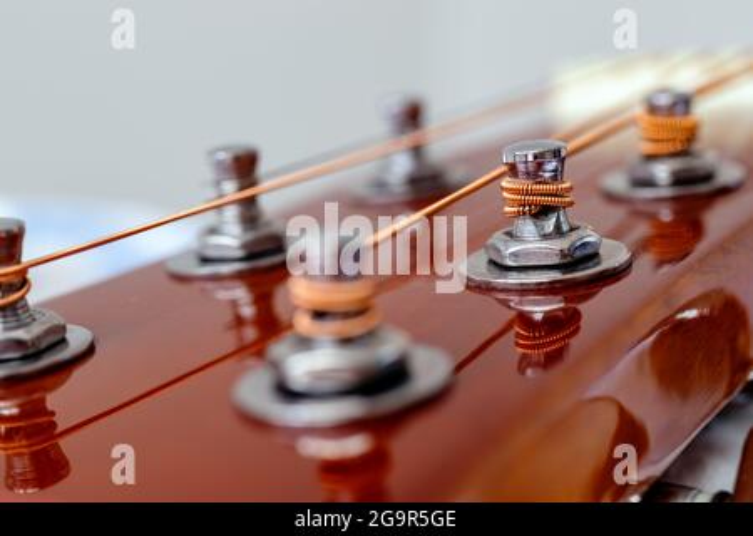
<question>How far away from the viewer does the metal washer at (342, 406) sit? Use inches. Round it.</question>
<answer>Maybe 5 in.</answer>
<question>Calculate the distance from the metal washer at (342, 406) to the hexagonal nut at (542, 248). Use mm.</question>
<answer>31 mm or so.</answer>
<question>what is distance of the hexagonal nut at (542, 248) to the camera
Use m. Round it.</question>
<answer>0.14 m.</answer>
